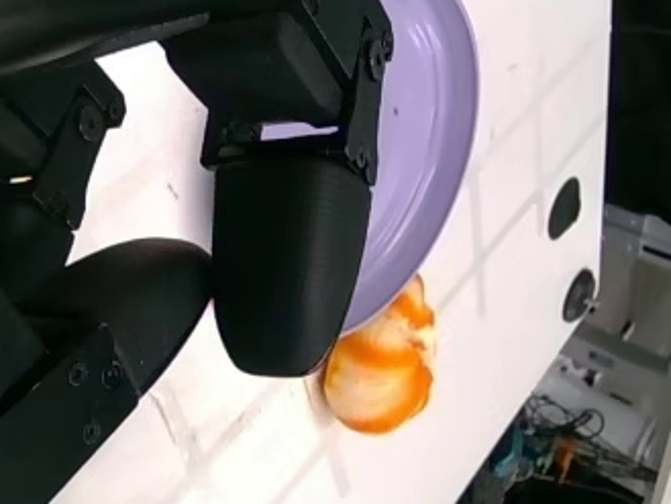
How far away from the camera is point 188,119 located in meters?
0.338

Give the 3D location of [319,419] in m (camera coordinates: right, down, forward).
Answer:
(-0.011, 0.103, 0.510)

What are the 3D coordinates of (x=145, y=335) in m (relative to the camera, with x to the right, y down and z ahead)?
(-0.028, 0.012, 0.117)

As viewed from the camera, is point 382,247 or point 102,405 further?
point 382,247

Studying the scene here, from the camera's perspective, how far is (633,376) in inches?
57.11

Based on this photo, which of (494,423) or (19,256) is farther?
(494,423)

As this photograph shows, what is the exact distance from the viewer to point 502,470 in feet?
4.922

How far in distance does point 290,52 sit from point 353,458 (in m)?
0.480

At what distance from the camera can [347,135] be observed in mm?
134

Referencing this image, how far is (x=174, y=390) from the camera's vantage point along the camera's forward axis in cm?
39.1

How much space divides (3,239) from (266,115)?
4.6 cm

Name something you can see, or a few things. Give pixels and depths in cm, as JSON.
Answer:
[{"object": "plate", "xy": [419, 154], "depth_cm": 47.9}]

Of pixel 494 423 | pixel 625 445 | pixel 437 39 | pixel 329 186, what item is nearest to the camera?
pixel 329 186

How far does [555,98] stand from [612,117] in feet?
1.426

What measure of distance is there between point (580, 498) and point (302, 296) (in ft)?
9.923

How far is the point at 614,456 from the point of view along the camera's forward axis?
9.059ft

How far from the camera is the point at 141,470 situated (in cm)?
39.2

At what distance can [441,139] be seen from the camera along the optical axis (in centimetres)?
48.3
